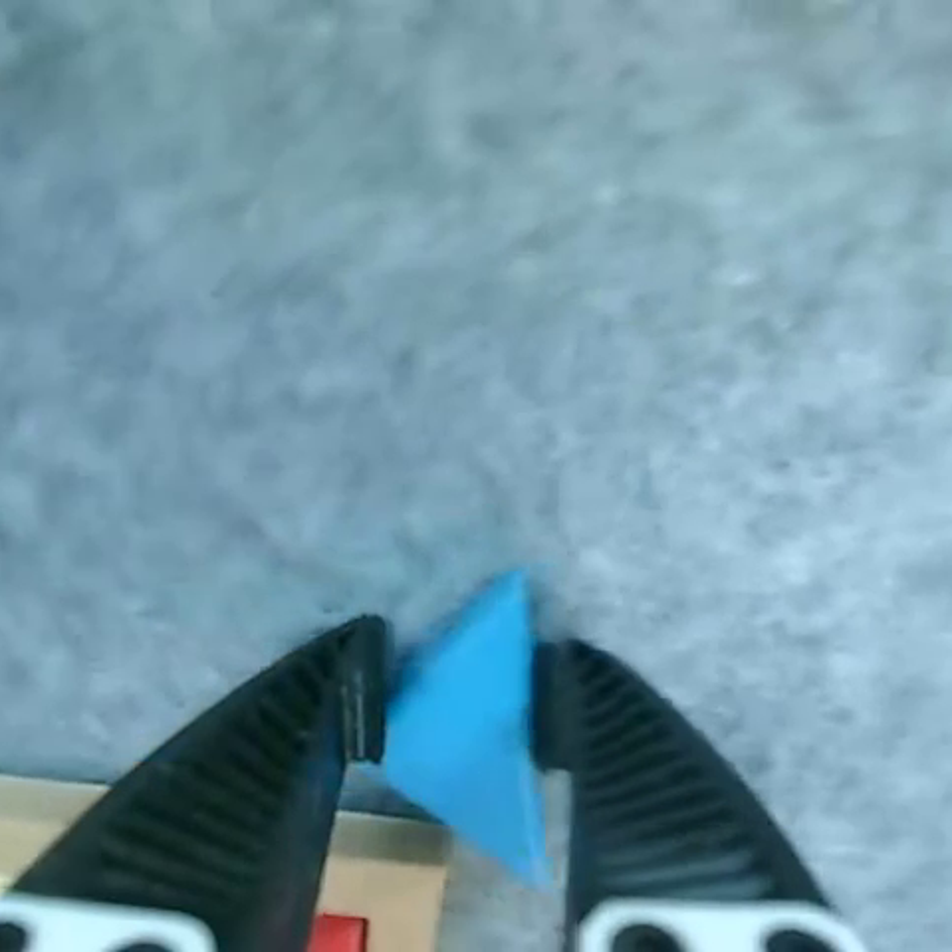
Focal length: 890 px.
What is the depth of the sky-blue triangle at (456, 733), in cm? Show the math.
Real size ≈ 1.8 cm
Edges: (385, 738), (530, 728)
Size in the image = √((530 − 385)² + (738 − 728)²) = 145 px
Depth = focal length × real size ÷ size in the image = 890 × 1.8 ÷ 145 = 11.0 cm
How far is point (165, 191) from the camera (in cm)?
10.2
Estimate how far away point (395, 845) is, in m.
0.124
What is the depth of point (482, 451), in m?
0.110
